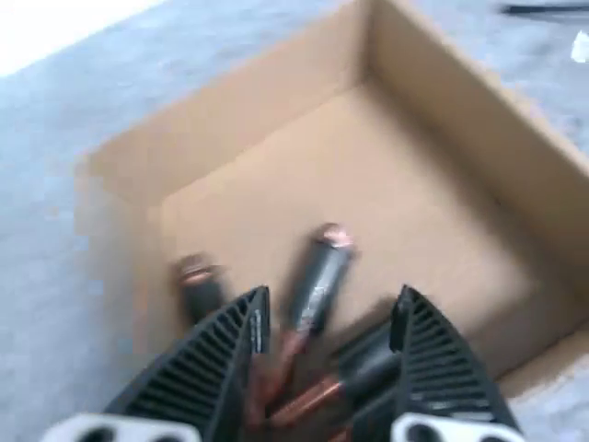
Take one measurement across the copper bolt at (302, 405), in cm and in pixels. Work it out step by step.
Real size ~ 3.1 cm
Endpoints: (274, 426), (339, 379)
Apparent size = sqrt((339 - 274)**2 + (426 - 379)**2) = 80 px
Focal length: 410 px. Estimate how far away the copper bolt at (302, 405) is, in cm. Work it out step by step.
Depth = focal length * real size / apparent size = 410 * 3.1 / 80 = 15.9 cm
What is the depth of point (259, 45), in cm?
25.2
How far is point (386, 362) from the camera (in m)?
0.154
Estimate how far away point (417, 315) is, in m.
0.111
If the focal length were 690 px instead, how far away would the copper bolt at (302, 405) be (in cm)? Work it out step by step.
Depth = focal length * real size / apparent size = 690 * 3.1 / 80 = 26.7 cm
